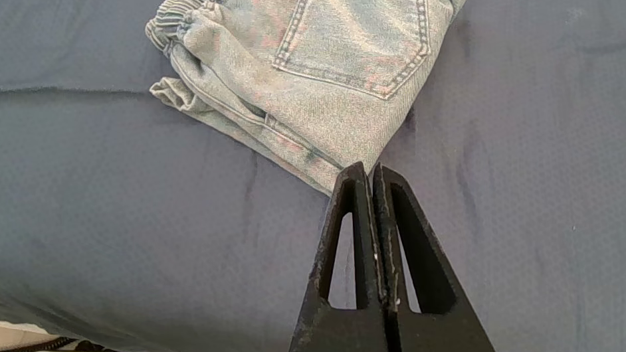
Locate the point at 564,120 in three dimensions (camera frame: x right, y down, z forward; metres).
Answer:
(0.236, -0.052, 0.391)

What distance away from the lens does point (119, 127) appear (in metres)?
0.444

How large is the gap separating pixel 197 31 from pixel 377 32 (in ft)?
0.551

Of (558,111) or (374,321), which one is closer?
(374,321)

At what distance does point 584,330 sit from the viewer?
324 millimetres

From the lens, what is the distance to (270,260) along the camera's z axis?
1.251 ft

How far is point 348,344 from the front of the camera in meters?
0.077

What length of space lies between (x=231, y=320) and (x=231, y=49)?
9.68 inches

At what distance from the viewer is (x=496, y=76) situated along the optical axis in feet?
1.358

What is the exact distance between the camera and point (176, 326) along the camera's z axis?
1.312ft

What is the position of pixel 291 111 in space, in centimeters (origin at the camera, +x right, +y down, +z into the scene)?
(-1.8, -5.6, 37.3)

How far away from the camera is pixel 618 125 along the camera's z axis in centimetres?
38.4

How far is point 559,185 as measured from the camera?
1.205ft

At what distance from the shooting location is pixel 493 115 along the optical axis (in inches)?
15.70

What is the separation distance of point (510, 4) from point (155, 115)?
0.390 metres

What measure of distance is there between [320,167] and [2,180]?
0.310 metres

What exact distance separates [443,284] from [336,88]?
30.4 centimetres

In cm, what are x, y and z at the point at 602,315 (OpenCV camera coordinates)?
(23.1, 11.2, 32.7)

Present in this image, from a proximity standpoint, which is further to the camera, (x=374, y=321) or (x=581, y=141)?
(x=581, y=141)

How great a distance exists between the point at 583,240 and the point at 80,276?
0.450 meters

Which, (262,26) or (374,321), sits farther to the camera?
(262,26)
